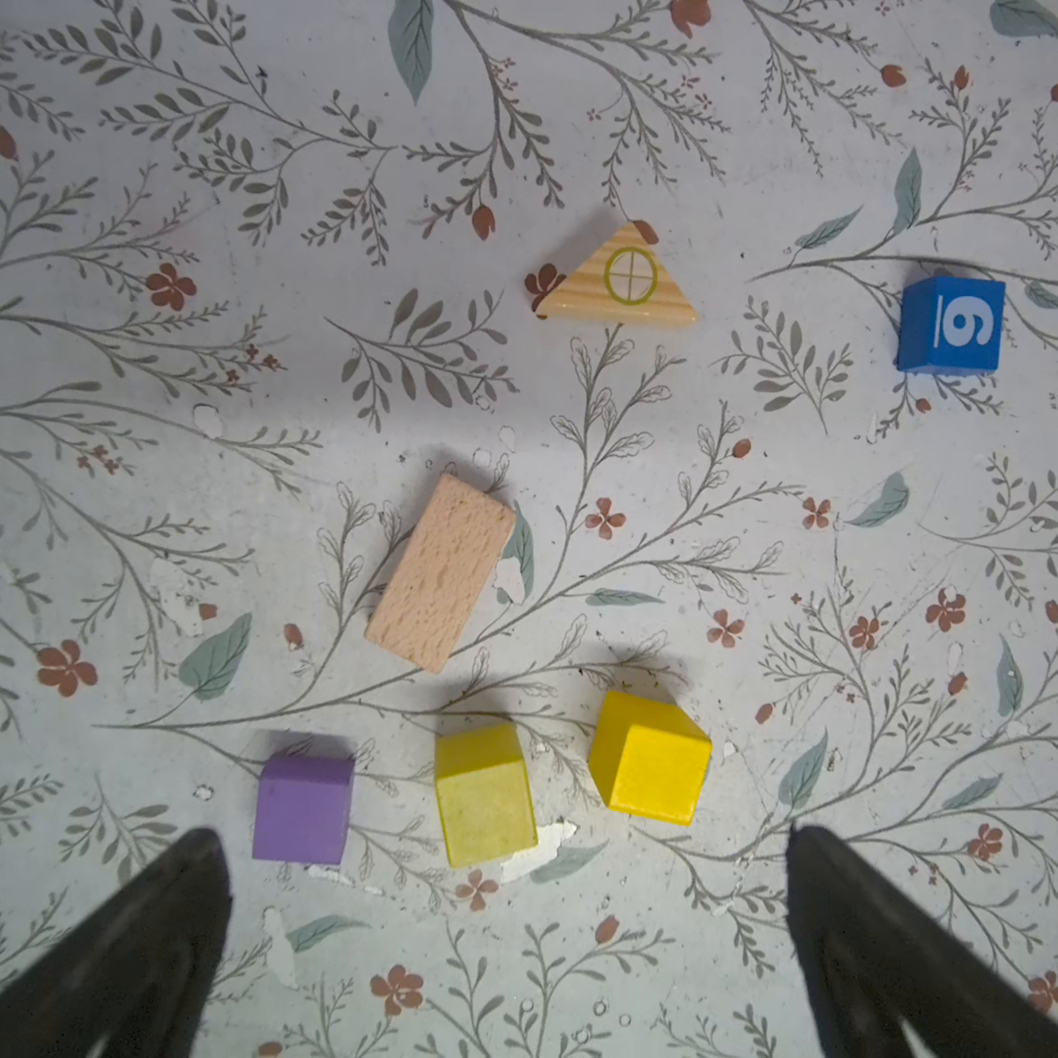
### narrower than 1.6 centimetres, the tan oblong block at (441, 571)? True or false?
False.

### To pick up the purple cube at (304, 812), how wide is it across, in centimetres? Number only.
3.1

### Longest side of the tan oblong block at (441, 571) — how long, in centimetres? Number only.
6.0

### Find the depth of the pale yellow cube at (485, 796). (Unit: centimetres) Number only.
19.5

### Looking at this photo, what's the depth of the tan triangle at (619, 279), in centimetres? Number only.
20.2

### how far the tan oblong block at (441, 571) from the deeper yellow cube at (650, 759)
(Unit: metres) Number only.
0.092

